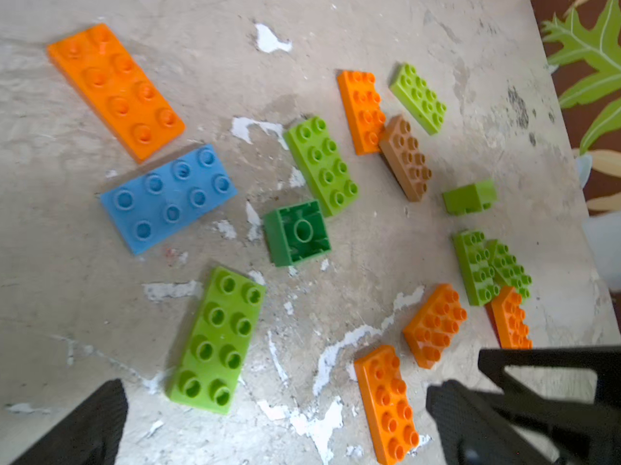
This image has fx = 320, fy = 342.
Prompt: Reading this photo right to left, which comes first, the blue brick at pixel column 170, row 198 or the orange brick at pixel column 386, row 406?
Response: the orange brick

Prompt: Suppose a hand presses on the camera-view left side of the orange brick at pixel column 386, row 406 and shoves it sideways; will the orange brick at pixel column 386, row 406 go toward the gripper or away from the gripper?
Response: away from the gripper

Prompt: If the lime green brick at pixel column 216, row 340 and the tan brick at pixel column 406, row 157 traded places in a tray, with the lime green brick at pixel column 216, row 340 moving to where the tan brick at pixel column 406, row 157 is, which way in the image would the lime green brick at pixel column 216, row 340 move, right or left?
Response: right

Prompt: To swap the places of the tan brick at pixel column 406, row 157 and the blue brick at pixel column 170, row 198, which way in the image must the tan brick at pixel column 406, row 157 move, left or right?
Response: left

Prompt: To put the lime green brick at pixel column 216, row 340 dead centre, is aiming the camera a bit more to the left the correct fix?
Response: yes

Prompt: Which would a tape measure from the camera show a bigger reading for, the tan brick at pixel column 406, row 157 or the lime green brick at pixel column 216, row 340?
Response: the tan brick

